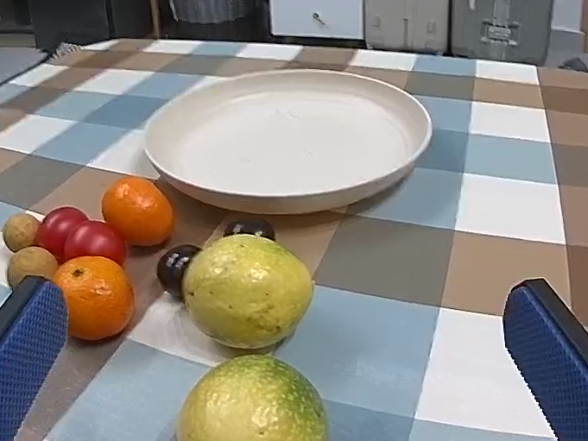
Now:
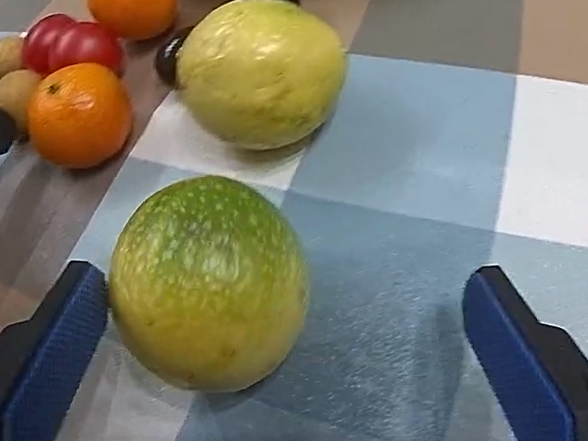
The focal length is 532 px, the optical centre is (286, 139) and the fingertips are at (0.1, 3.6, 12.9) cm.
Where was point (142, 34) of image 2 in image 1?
[143, 241]
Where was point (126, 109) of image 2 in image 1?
[131, 300]
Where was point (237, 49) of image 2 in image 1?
[238, 273]
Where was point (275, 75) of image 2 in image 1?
[263, 295]
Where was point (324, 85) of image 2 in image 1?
[295, 307]
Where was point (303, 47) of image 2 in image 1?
[286, 277]
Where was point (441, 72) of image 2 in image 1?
[383, 304]
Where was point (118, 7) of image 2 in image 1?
[131, 217]
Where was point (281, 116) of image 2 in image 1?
[263, 325]
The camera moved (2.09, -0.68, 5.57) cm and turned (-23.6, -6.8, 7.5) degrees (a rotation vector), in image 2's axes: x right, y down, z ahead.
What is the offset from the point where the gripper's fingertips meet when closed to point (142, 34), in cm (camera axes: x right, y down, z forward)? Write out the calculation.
In image 1: (143, 241)
Lens distortion: small
With the camera's turn undone = (143, 241) rotated by (23.6, 6.8, -7.5) degrees = (209, 33)
Parallax in x = 209 - 142 = 67 px
Pixels from centre = 209 - 286 = -77 px
Depth = (focal length * move right - pixels from centre * move ahead) / parallax = (532 * 2.09 - (-77) * 5.57) / 67 = (1111.88 - (-428.89)) / 67 = 1540.77 / 67 = 23.0 cm
Right of the camera ~ -6.5 cm
Down from the camera ~ -4.8 cm
Offset = (right, down, depth) - fingertips = (-6.5, -4.8, 23.0) - (0.1, 3.6, 12.9) = (-6.6, -8.4, 10.1) cm
Between the fingers? no
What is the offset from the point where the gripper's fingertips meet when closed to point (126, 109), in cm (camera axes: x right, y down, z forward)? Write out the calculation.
In image 1: (131, 300)
Lens distortion: large, but it has little effect on this depth
With the camera's turn undone = (131, 300) rotated by (23.6, 6.8, -7.5) degrees = (210, 89)
Parallax in x = 210 - 126 = 84 px
Pixels from centre = 210 - 286 = -76 px
Depth = (focal length * move right - pixels from centre * move ahead) / parallax = (532 * 2.09 - (-76) * 5.57) / 84 = (1111.88 - (-423.32)) / 84 = 1535.2 / 84 = 18.3 cm
Right of the camera ~ -5.7 cm
Down from the camera ~ -1.1 cm
Offset = (right, down, depth) - fingertips = (-5.7, -1.1, 18.3) - (0.1, 3.6, 12.9) = (-5.8, -4.7, 5.4) cm
Between the fingers? no
